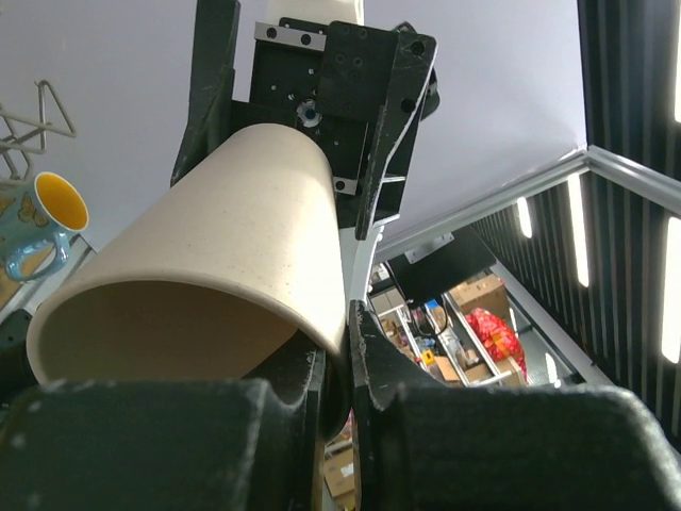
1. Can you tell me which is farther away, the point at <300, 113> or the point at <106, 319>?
The point at <300, 113>.
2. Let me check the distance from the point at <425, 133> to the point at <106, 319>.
Estimated: 26.7 inches.
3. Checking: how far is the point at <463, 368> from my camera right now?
I'd estimate 161.7 inches.
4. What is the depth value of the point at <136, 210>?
I'd say 28.0 inches.
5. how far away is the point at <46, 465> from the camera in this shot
That's 1.2 inches.
